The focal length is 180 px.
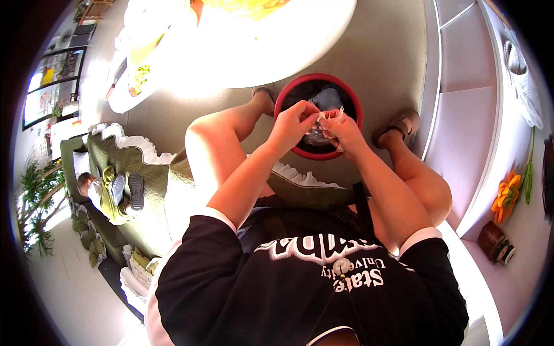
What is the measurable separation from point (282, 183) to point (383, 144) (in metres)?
0.422

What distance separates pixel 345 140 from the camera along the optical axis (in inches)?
13.07

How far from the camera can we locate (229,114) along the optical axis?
0.419m

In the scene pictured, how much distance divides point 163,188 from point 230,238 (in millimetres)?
533

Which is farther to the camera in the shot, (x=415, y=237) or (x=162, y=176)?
(x=162, y=176)

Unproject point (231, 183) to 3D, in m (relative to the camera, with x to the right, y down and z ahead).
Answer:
(-0.103, 0.010, 0.322)

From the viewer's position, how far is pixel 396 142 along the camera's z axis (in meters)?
0.508

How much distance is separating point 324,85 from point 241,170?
31.5 centimetres

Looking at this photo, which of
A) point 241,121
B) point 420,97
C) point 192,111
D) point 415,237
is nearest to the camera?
point 415,237

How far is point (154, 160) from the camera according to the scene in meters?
0.714

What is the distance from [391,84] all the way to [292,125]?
58.7cm

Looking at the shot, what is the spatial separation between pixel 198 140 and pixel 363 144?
13.53 inches

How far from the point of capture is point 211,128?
0.361 meters

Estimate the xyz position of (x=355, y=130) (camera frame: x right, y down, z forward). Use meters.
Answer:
(0.141, -0.098, 0.334)

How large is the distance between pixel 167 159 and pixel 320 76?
785 millimetres

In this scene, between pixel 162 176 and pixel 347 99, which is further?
pixel 162 176

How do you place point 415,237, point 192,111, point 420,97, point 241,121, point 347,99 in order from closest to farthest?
point 415,237 → point 347,99 → point 241,121 → point 420,97 → point 192,111

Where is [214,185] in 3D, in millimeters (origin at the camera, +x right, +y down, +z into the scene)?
(-156, 15, 368)

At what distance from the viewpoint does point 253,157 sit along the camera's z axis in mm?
338

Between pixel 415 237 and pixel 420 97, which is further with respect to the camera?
pixel 420 97

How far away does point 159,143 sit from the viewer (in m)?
1.014

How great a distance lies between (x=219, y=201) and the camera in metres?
0.316

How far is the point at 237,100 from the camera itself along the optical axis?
0.780 m
